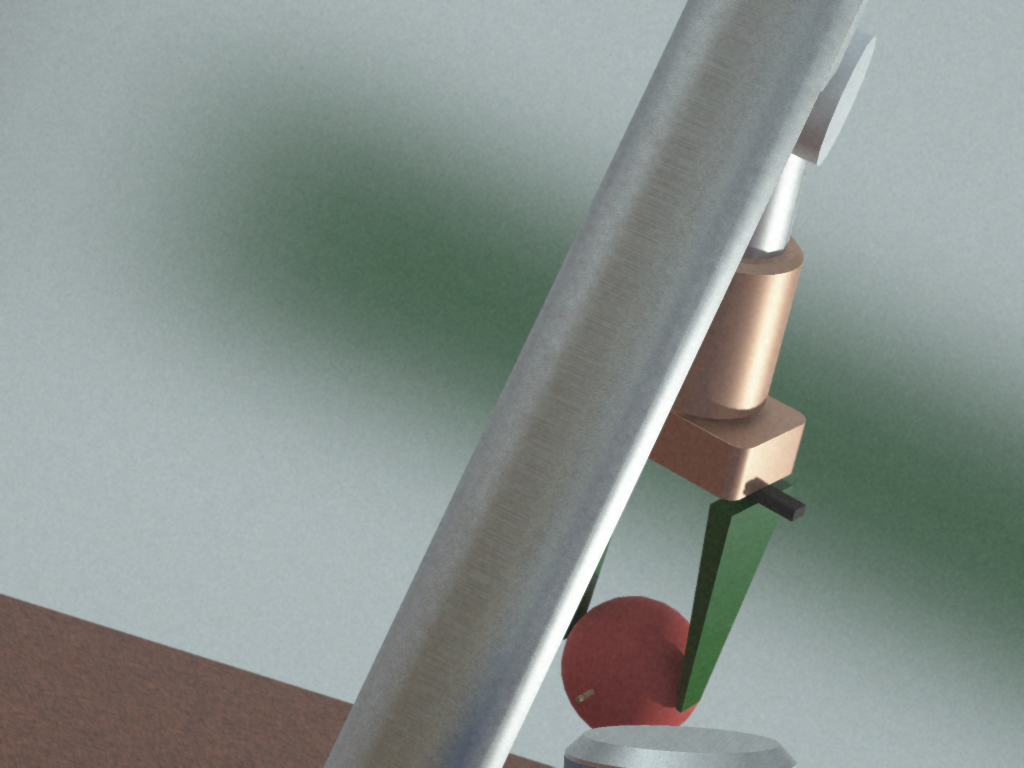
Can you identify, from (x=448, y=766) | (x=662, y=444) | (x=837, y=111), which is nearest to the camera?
(x=448, y=766)

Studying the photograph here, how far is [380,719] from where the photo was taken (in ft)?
2.097

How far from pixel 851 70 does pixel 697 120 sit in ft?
1.068

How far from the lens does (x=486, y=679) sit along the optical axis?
63.6 centimetres

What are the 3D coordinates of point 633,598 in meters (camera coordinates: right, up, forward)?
(0.052, -0.093, 1.113)

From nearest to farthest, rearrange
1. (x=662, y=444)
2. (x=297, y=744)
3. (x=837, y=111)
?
(x=837, y=111) < (x=662, y=444) < (x=297, y=744)

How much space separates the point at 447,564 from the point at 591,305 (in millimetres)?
74

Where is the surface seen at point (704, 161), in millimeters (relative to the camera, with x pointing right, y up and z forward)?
(48, 55, 643)

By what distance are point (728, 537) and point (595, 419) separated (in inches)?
15.92

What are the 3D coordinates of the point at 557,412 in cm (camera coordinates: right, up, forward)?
(1.1, -0.7, 64.0)

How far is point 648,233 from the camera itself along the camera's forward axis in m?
0.642

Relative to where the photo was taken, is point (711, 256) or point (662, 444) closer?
point (711, 256)

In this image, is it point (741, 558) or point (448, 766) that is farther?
point (741, 558)

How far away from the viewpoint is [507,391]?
2.143 feet

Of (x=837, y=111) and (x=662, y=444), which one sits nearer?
(x=837, y=111)

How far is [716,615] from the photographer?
3.501 ft

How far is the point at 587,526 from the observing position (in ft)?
2.109

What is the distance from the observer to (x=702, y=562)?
3.439ft

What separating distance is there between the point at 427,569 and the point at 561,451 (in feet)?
0.151

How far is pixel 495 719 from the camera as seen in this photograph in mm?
640

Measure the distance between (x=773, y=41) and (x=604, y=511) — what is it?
125mm

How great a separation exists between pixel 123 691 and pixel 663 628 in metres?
3.792

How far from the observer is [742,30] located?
0.645 m
